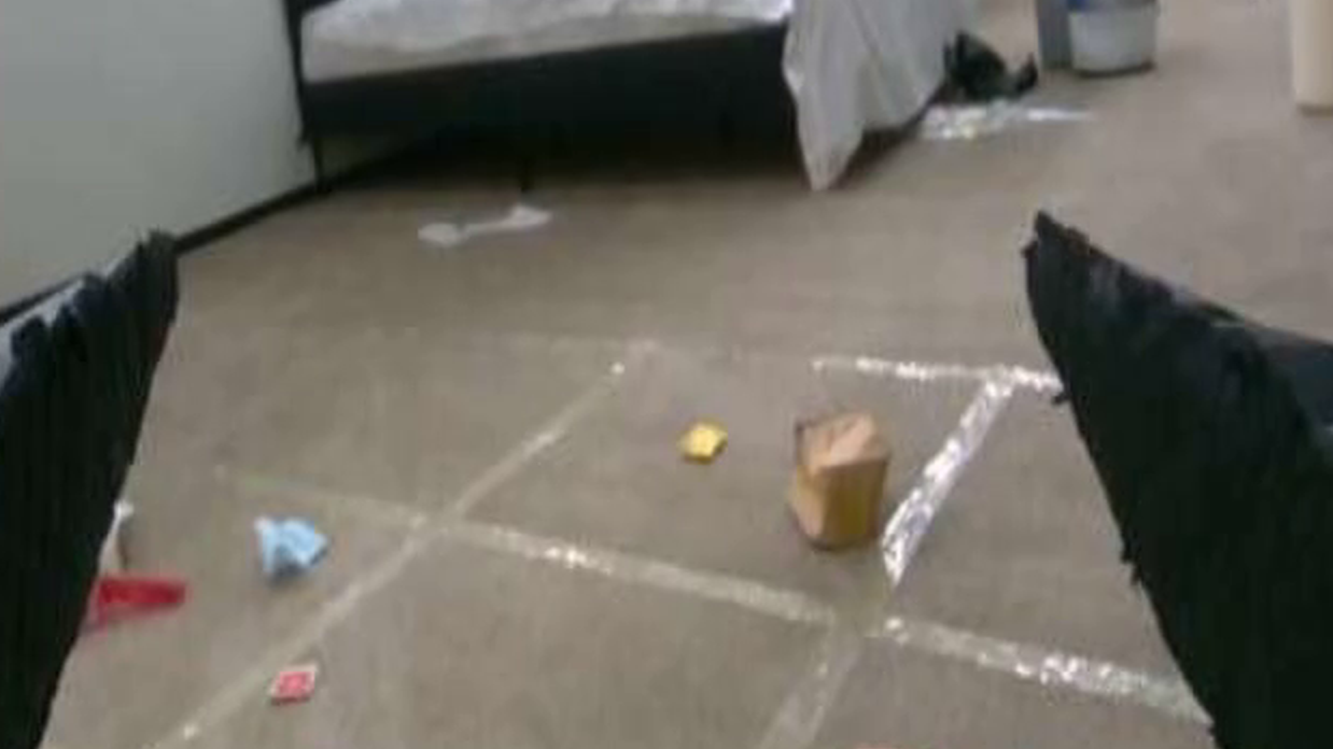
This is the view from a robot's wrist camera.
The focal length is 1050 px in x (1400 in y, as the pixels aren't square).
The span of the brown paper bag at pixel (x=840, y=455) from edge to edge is 0.1 m.
